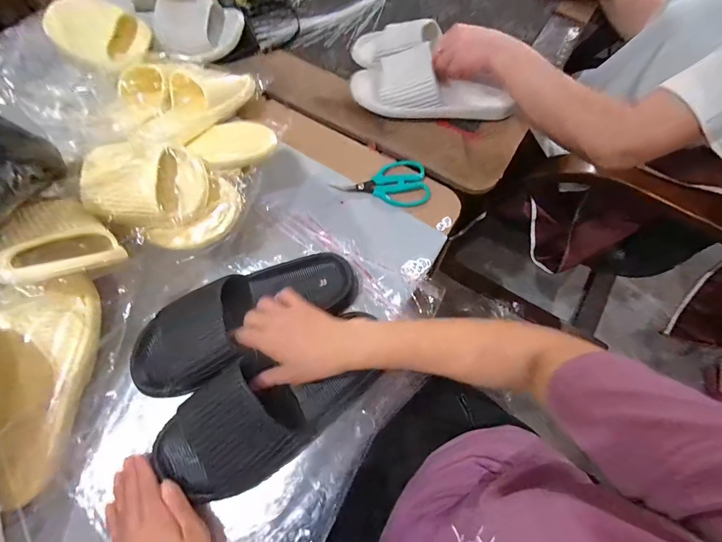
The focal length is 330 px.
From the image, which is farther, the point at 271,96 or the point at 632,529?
the point at 271,96

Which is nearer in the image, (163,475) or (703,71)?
(163,475)

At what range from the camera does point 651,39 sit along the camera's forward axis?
55.6 centimetres

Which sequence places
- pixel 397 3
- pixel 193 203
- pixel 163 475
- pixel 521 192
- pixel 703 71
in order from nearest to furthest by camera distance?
pixel 163 475, pixel 193 203, pixel 703 71, pixel 397 3, pixel 521 192

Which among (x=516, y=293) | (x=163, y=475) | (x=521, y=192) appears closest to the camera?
(x=163, y=475)

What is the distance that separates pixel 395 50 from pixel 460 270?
840mm

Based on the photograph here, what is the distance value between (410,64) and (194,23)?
39.2 cm

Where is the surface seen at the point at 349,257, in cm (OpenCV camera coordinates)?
(-1.6, -1.9, 45.8)

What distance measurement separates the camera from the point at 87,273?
1.234ft

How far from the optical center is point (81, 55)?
0.650m

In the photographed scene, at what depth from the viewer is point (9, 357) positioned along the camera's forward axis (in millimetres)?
348

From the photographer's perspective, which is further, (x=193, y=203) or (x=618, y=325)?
(x=618, y=325)

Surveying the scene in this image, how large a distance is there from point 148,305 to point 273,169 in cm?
24.6

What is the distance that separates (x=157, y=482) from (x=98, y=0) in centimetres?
81.5

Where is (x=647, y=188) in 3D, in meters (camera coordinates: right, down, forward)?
(0.521, -0.151, 0.590)

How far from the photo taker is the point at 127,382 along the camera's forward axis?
0.390 meters

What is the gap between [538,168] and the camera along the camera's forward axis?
0.887m

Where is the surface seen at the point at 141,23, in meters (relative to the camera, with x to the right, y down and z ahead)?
(-0.403, -0.453, 0.601)

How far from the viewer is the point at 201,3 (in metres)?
0.598

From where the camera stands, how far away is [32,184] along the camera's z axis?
1.086 ft

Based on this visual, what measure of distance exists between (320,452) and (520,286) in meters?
1.039

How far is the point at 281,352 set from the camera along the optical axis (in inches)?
13.59

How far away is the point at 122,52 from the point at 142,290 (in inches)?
18.49
